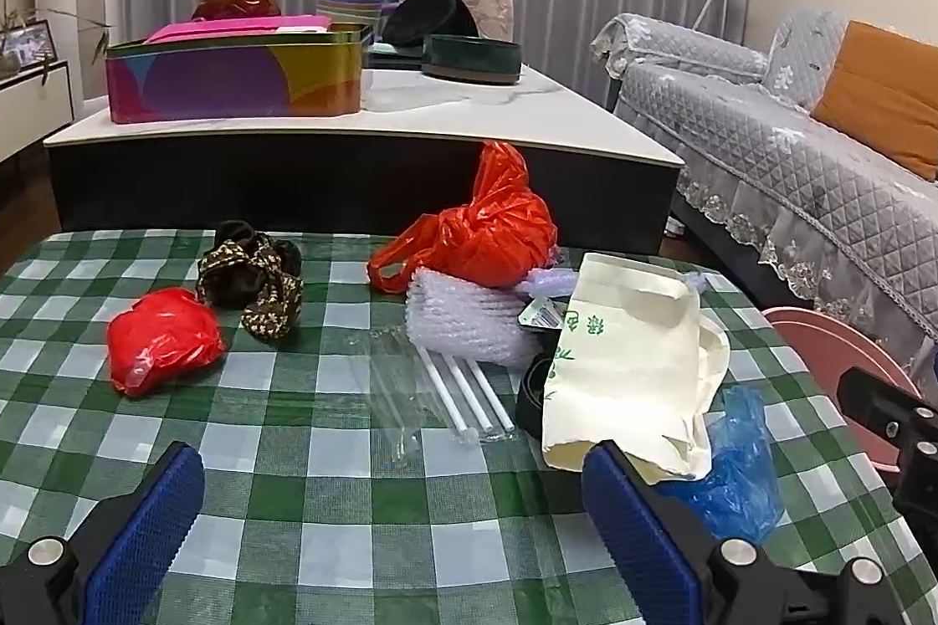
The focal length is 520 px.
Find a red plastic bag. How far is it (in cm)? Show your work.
Pixel: (499, 237)
Edges: (440, 213), (513, 286)
Size in pixels = √((513 − 440)² + (286 − 213)²) = 103 px
Physical size ≈ 6.8 cm
Distance from the camera = focal length × physical size ÷ size in pixels = 520 × 6.8 ÷ 103 = 34.3 cm
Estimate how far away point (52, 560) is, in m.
0.061
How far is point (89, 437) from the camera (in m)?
0.242
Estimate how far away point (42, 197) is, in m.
1.348
